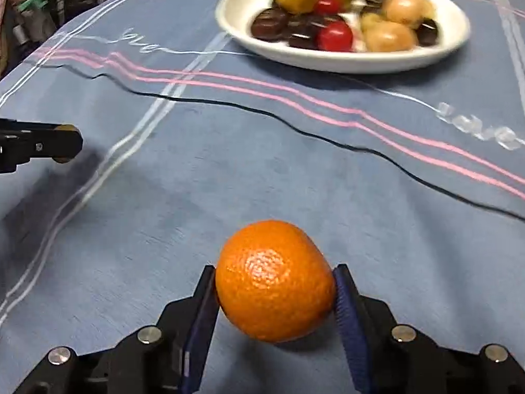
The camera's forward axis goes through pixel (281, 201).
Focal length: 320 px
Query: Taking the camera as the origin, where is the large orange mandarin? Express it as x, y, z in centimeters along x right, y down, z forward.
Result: -0.1, 2.9, 9.9
